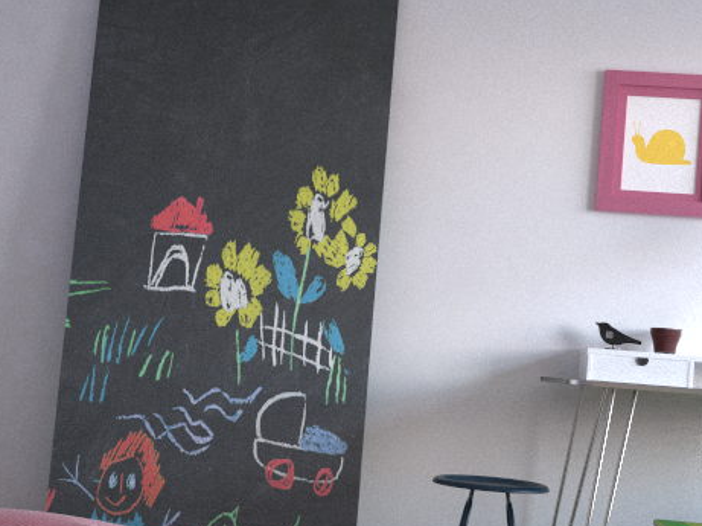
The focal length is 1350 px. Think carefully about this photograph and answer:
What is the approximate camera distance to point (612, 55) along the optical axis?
170 inches

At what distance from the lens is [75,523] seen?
2.09m

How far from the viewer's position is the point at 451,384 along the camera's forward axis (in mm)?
4252

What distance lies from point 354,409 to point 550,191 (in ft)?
3.04

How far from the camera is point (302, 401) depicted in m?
4.10

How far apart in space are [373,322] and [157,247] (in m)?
0.72

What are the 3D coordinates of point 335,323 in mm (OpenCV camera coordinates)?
(-48, 188, 4136)

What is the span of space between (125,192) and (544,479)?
5.22 ft

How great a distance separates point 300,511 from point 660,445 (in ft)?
3.72

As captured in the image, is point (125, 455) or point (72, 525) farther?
point (125, 455)

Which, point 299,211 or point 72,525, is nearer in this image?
point 72,525

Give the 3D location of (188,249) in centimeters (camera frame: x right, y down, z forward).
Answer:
(-51, -4, 420)

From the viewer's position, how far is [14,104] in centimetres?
439

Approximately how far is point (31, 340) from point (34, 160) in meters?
0.59

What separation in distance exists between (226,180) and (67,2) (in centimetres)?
81

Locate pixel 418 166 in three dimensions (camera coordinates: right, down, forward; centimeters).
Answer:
(21, -30, 431)

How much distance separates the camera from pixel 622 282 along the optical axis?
4249mm

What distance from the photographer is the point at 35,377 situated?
14.2 feet

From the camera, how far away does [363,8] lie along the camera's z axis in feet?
14.1

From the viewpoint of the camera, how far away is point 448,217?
4292 mm

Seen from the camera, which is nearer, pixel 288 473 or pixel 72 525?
pixel 72 525
